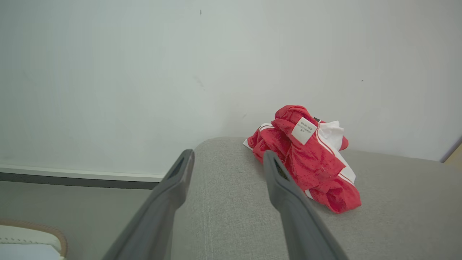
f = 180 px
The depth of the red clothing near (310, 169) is 24.5 centimetres.
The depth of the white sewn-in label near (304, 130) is 24.7 centimetres.
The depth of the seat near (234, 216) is 25.2 centimetres.
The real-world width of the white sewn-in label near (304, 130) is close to 2.7 centimetres.
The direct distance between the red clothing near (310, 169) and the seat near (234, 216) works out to 12.7 centimetres.
